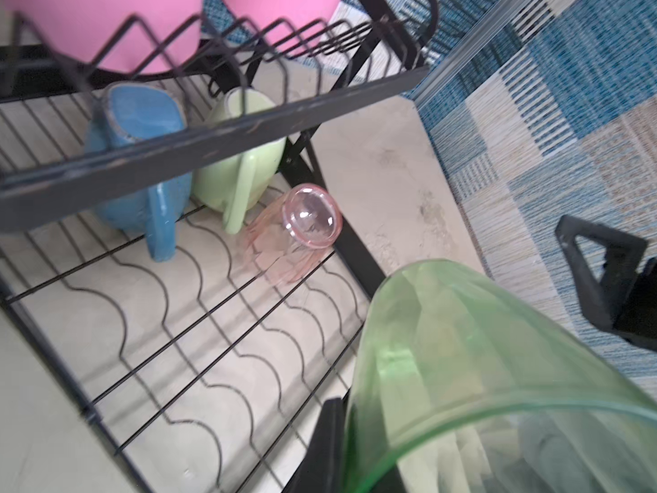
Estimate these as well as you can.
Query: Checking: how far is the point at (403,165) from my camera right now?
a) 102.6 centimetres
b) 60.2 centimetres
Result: b) 60.2 centimetres
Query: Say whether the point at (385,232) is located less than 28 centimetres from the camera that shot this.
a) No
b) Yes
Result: a) No
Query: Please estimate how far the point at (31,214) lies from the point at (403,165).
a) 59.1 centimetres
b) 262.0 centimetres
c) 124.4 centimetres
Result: a) 59.1 centimetres
